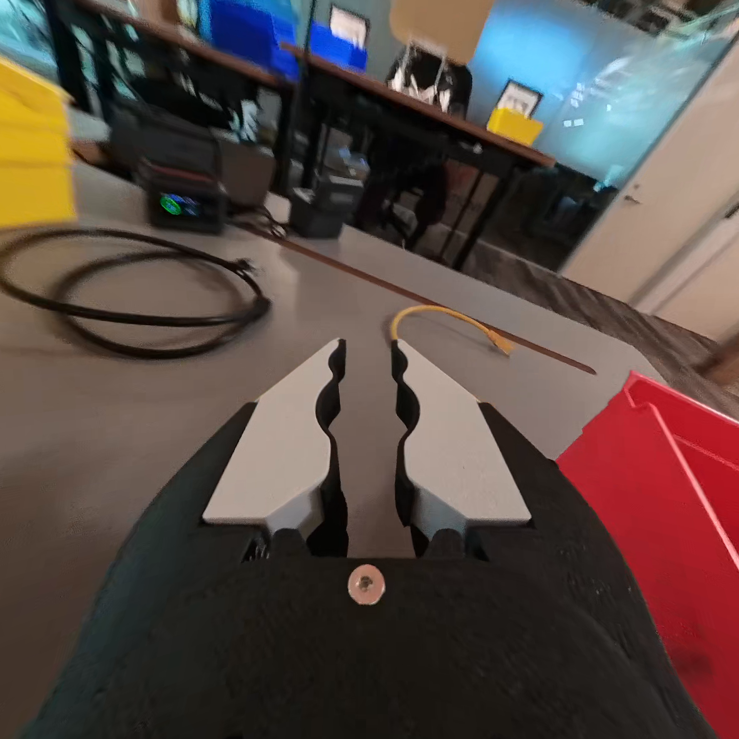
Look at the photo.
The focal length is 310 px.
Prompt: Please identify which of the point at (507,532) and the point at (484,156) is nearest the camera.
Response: The point at (507,532)

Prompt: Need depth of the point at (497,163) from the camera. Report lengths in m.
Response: 1.34 metres

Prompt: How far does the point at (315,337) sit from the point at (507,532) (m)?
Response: 0.25 metres

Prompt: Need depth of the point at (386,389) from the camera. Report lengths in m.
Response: 0.27 metres

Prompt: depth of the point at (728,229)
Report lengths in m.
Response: 3.01 metres

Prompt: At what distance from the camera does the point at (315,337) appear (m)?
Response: 0.29 metres

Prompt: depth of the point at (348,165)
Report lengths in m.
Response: 3.42 metres

